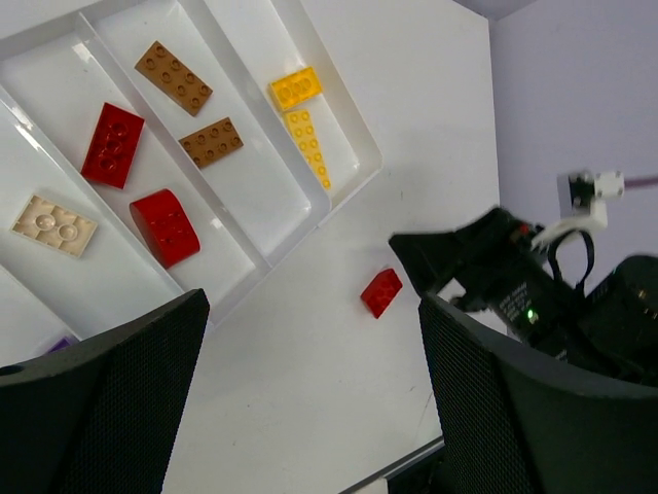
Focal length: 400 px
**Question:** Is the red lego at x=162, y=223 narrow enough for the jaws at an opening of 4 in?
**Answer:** Yes.

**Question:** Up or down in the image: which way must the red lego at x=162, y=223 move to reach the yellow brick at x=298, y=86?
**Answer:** Up.

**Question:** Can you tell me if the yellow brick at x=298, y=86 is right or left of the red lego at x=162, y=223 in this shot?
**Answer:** Right.

